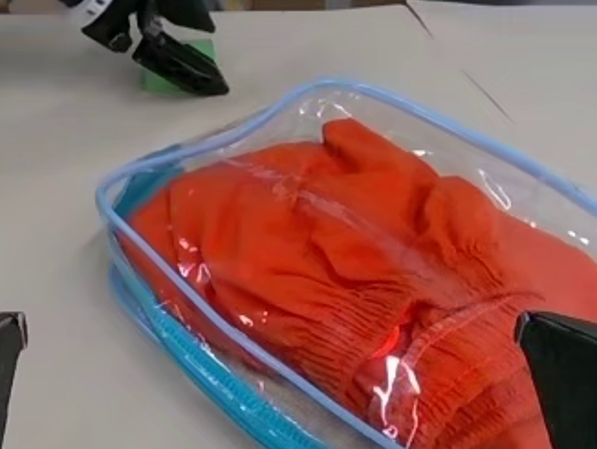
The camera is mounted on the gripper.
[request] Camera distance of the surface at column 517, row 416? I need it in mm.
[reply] 251 millimeters
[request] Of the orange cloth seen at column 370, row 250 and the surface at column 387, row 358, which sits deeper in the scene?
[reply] the orange cloth seen at column 370, row 250
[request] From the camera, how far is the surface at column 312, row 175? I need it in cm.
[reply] 34.7 centimeters
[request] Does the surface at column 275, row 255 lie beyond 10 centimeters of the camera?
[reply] yes
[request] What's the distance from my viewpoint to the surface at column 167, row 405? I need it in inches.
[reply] 10.6 inches
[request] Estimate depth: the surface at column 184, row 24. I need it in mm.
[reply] 470 millimeters
